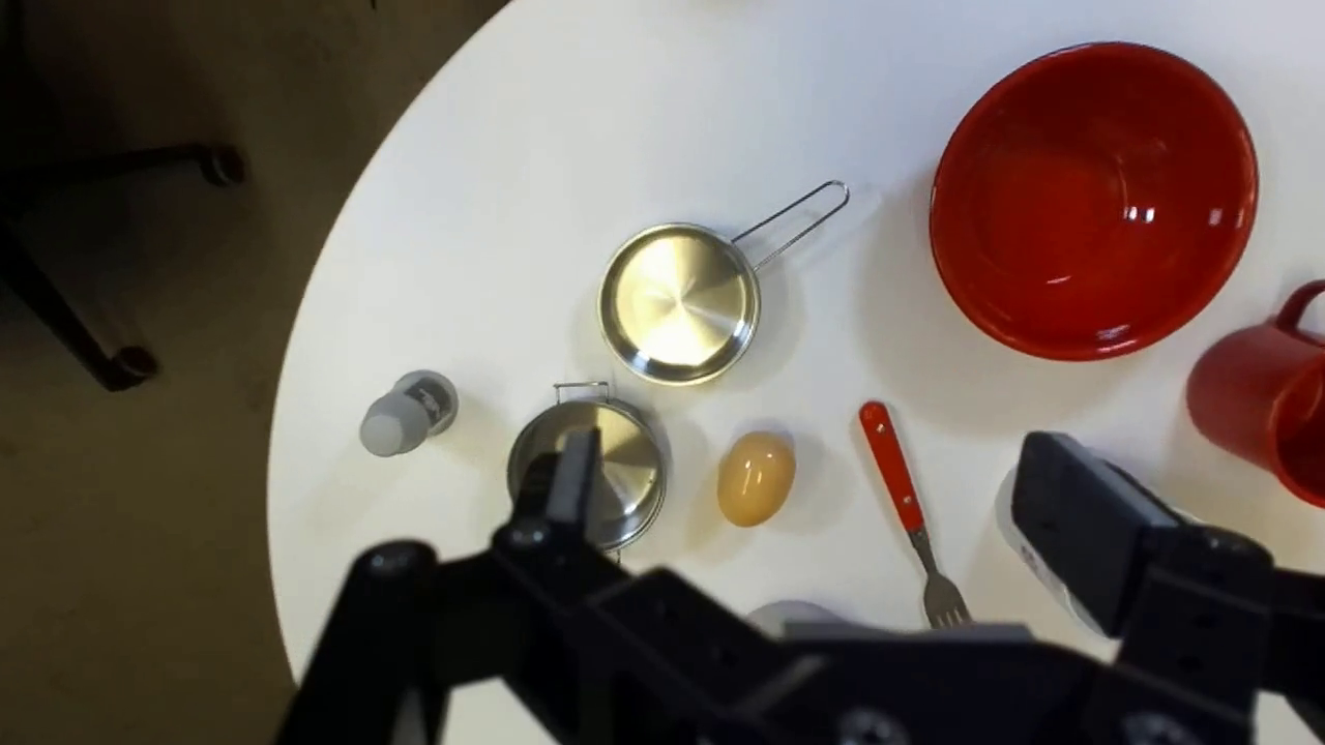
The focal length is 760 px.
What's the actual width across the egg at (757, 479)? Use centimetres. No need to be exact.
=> My estimate is 5 cm.
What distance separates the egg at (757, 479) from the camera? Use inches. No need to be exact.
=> Maybe 19 in.
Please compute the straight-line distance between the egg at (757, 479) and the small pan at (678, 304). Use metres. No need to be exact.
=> approx 0.12 m
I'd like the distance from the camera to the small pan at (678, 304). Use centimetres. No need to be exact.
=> About 49 cm from the camera.
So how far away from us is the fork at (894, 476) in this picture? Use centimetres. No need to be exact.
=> Approximately 49 cm.
